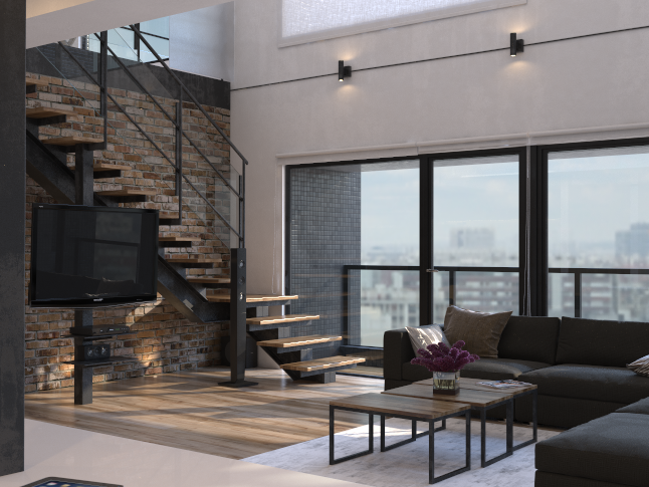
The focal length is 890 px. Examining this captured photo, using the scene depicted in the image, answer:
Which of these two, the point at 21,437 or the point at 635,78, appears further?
the point at 635,78

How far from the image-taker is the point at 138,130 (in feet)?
23.0

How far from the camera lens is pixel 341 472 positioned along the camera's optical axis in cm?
472

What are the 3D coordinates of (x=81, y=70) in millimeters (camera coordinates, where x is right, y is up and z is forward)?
(-1801, 1283, 6551)

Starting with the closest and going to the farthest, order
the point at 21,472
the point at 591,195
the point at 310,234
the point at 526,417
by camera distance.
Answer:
1. the point at 21,472
2. the point at 526,417
3. the point at 591,195
4. the point at 310,234

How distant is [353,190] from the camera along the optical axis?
8.46 metres

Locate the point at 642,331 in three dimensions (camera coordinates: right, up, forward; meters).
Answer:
(2.23, -0.62, 6.33)

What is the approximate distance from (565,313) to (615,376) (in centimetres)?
146

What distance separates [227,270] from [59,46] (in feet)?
11.4

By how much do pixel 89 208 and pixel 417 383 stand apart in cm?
279

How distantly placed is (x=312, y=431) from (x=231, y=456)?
2.84ft

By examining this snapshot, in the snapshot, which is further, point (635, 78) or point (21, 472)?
point (635, 78)

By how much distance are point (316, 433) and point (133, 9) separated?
3.06 m

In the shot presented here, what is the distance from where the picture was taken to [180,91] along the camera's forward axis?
7311mm

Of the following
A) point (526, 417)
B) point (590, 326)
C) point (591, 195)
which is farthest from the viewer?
point (591, 195)

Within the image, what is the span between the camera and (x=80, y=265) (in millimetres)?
6558

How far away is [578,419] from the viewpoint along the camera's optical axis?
584cm

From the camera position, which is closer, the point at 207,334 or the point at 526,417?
the point at 526,417

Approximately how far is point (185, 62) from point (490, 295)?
3703 millimetres

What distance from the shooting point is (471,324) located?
6.91 m

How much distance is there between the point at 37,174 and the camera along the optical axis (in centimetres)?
680

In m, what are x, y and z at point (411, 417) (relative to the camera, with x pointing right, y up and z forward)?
(0.44, -0.89, 4.57)

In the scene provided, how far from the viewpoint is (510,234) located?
7539mm
